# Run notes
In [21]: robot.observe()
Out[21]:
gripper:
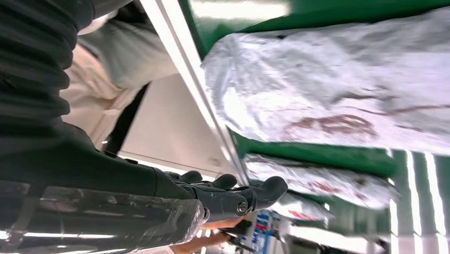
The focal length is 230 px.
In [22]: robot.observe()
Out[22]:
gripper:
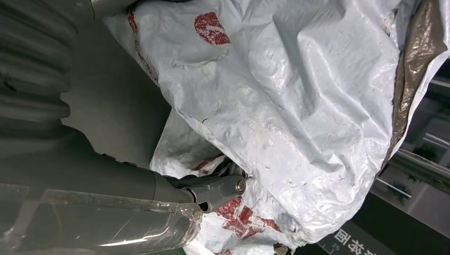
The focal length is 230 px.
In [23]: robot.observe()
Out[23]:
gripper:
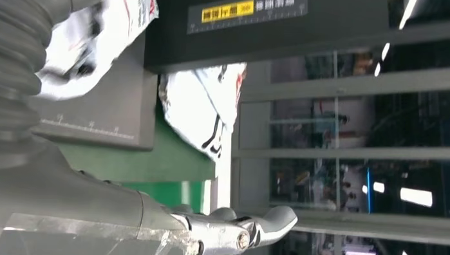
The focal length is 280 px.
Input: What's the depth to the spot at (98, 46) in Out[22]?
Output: 23.3 centimetres.
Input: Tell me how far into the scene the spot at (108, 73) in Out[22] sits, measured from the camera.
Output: 24.9 centimetres.
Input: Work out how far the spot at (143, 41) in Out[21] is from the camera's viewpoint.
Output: 80.0 centimetres.
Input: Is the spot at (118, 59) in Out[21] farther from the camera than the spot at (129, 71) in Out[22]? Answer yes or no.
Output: Yes.
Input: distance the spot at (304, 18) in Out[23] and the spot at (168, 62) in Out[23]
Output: 23.1 centimetres.
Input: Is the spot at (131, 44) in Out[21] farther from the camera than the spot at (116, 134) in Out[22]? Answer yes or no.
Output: Yes.
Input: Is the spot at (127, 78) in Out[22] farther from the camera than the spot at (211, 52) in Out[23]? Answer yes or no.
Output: No.
